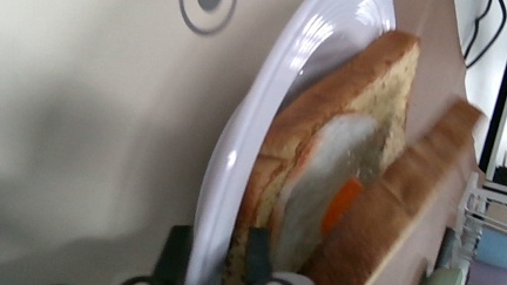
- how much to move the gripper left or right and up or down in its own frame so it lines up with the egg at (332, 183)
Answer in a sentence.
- Aligning the claw with the egg at (332, 183) in the end effector's frame takes 0.048 m to the right and 0.021 m up.
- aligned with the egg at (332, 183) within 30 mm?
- no
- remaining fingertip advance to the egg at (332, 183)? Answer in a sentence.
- Moving straight along its axis, the tool tip reaches the level of the egg at (332, 183) after 0.041 m.
